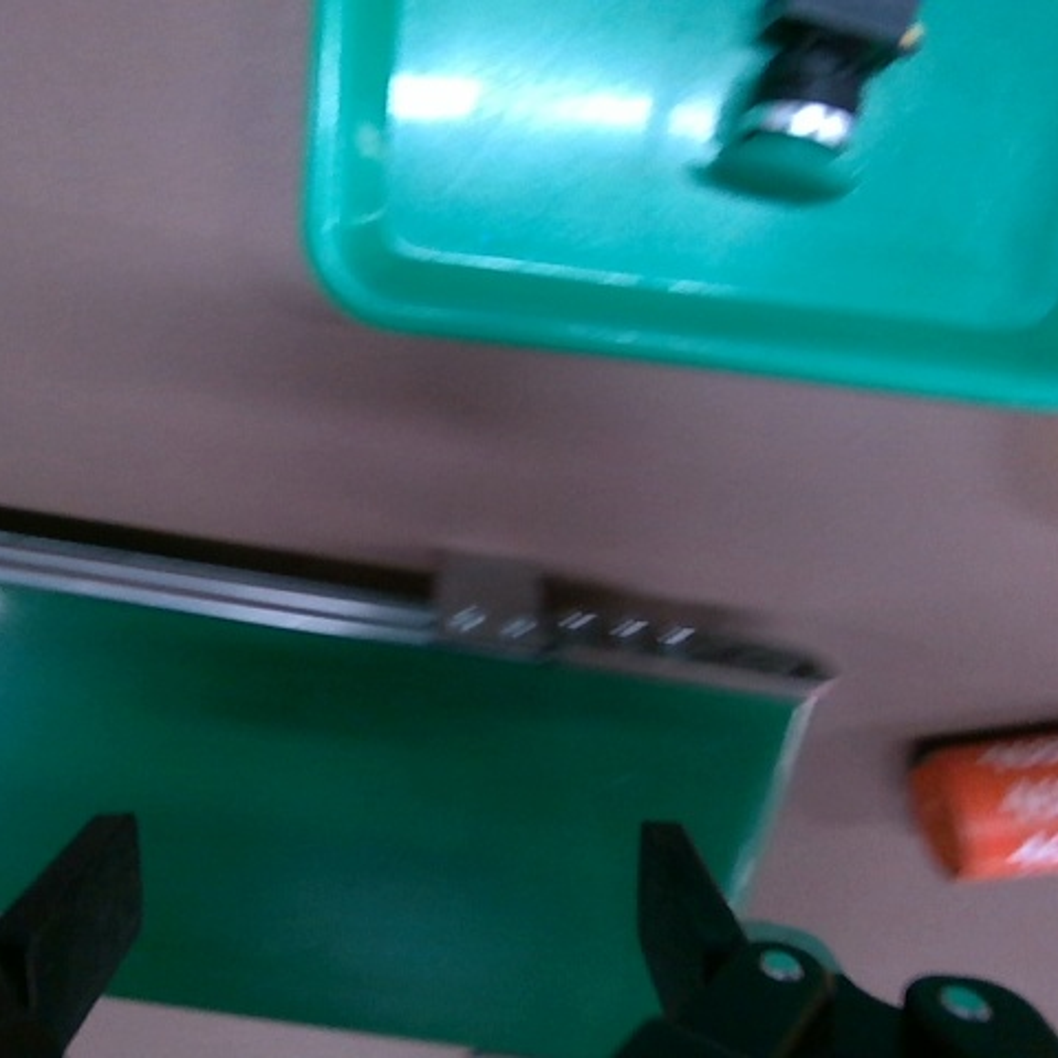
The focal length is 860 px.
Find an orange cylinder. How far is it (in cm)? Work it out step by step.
Location: (1039, 801)
Endpoints: (1026, 736), (1040, 874)
Apparent span = √((1040 - 1026)² + (874 - 736)²) = 139 px
True span ≈ 4.8 cm
Depth = focal length · true span / apparent span = 860 · 4.8 / 139 = 29.7 cm
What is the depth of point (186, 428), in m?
0.292
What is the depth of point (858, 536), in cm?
29.4
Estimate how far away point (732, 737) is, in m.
0.244
